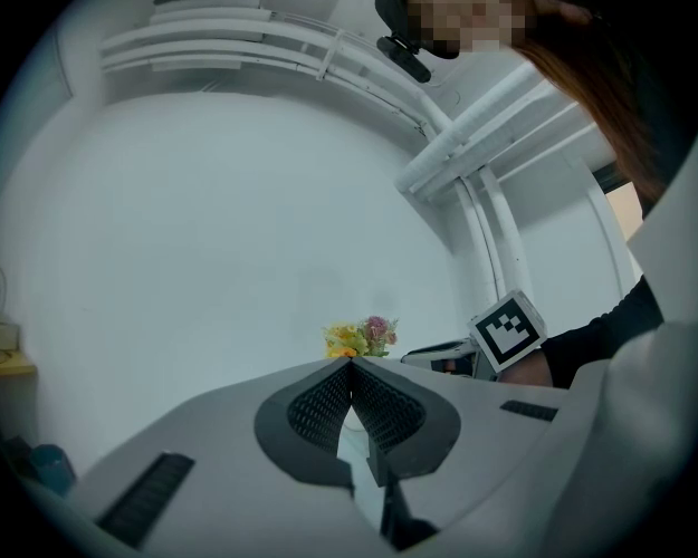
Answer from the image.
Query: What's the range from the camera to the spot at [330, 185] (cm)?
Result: Its depth is about 81.6 centimetres.
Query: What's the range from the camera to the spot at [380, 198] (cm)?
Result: Its depth is about 96.5 centimetres.
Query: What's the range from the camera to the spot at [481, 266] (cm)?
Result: Its depth is about 81.8 centimetres.
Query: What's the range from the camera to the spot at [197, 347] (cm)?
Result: Its depth is about 42.3 centimetres.
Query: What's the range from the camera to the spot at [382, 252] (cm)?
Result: Its depth is about 86.1 centimetres.
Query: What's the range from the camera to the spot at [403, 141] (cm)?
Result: Its depth is about 137.6 centimetres.
